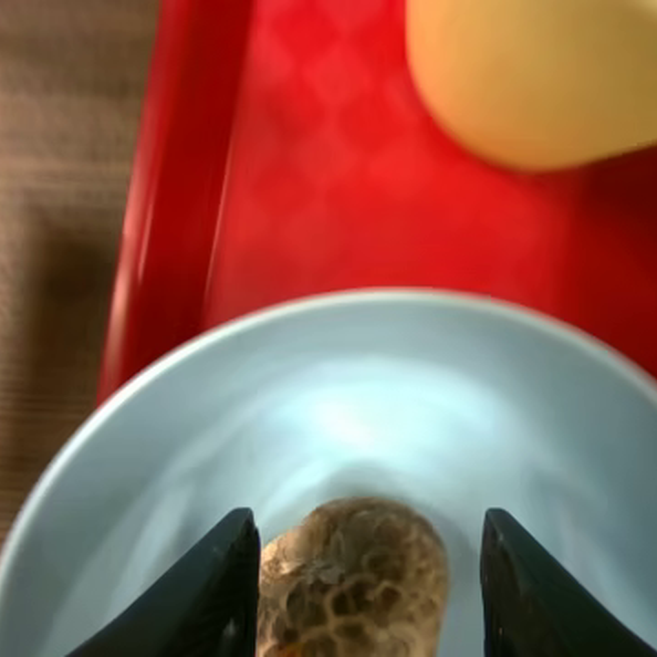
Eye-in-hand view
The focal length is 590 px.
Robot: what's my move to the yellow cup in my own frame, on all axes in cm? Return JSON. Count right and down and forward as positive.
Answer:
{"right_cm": 2.6, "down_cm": -6.7, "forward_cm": 1.4}
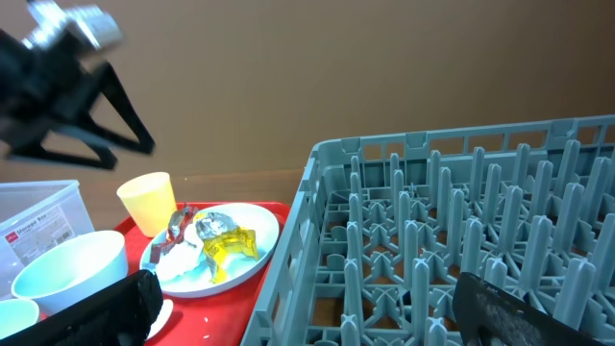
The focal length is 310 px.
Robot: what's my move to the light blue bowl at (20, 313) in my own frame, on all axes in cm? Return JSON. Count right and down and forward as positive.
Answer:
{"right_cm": -28.5, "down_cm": 18.7, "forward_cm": 14.9}
